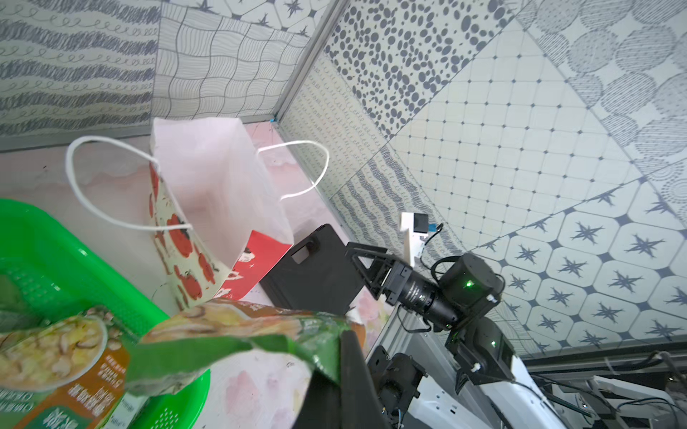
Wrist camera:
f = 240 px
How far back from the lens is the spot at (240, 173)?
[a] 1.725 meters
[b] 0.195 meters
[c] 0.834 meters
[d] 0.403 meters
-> [d] 0.403 meters
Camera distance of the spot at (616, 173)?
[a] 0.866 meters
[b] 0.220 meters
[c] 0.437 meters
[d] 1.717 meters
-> [c] 0.437 meters
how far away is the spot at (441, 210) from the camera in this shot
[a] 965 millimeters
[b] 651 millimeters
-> [b] 651 millimeters
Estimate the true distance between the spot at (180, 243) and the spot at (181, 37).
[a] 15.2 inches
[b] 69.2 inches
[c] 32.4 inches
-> [a] 15.2 inches
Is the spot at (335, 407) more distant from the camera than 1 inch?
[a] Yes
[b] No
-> [a] Yes
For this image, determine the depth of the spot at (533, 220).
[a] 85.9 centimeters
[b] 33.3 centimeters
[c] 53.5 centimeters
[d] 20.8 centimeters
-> [c] 53.5 centimeters
